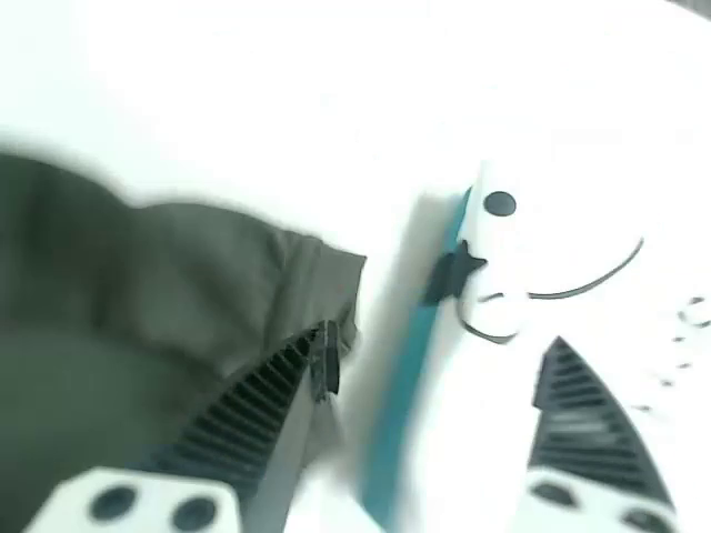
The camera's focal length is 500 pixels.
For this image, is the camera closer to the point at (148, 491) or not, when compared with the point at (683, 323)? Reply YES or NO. YES
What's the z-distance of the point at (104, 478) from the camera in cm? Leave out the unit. 7.5
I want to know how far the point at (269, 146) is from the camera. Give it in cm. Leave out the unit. 19.4
